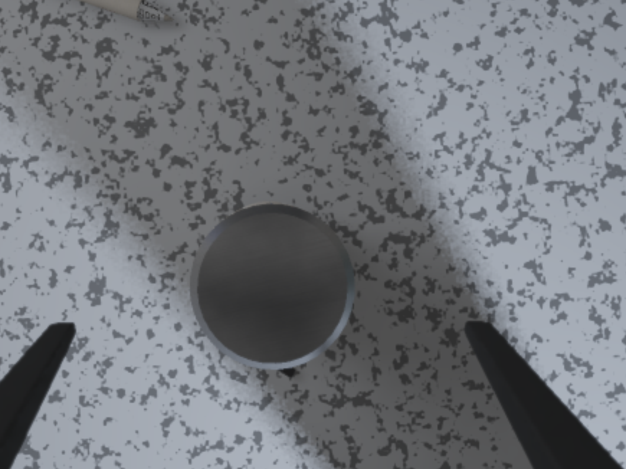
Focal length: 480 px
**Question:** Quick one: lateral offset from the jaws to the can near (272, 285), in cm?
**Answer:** right: 0.2 centimetres

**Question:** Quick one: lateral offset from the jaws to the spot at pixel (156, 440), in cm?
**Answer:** left: 7.3 centimetres

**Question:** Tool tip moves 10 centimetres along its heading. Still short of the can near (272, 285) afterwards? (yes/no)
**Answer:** no

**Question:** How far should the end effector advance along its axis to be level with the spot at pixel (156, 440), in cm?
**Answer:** about 11.5 centimetres

